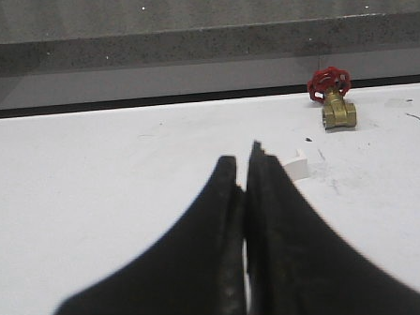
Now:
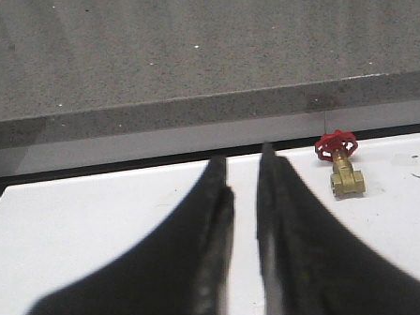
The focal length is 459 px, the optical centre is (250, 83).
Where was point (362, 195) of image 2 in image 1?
[353, 129]
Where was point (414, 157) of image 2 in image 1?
[409, 100]
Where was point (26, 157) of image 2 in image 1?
[8, 91]
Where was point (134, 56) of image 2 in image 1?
[126, 3]
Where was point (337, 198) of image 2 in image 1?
[327, 130]
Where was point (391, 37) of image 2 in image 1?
out of view
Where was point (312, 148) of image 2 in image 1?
[305, 92]
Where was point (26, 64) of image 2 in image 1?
[15, 8]
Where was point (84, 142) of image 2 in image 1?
[69, 75]
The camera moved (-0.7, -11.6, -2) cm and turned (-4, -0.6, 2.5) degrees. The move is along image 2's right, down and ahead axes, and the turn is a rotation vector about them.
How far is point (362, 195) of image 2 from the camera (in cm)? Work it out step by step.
Same point in image 1: (353, 129)
Lens distortion: small
With the camera's turn undone = (353, 129) rotated by (4, 0.6, -2.5) degrees = (359, 92)
Shift in y = 92 - 195 = -103 px
Pixels from centre = 92 - 83 = 9 px
Depth = (focal length × move down - pixels from centre × move ahead) / shift = (459 × (-11.6) - 9 × (-2)) / (-103) = (-5324.4 - (-18)) / (-103) = -5306.4 / (-103) = 51.5 cm
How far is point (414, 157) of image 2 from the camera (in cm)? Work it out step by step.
Same point in image 1: (409, 100)
Lens distortion: small
With the camera's turn undone = (409, 100) rotated by (4, 0.6, -2.5) degrees = (414, 61)
Shift in y = 61 - 157 = -96 px
Pixels from centre = 61 - 83 = -22 px
Depth = (focal length × move down - pixels from centre × move ahead) / shift = (459 × (-11.6) - (-22) × (-2)) / (-96) = (-5324.4 - 44) / (-96) = -5368.4 / (-96) = 55.9 cm
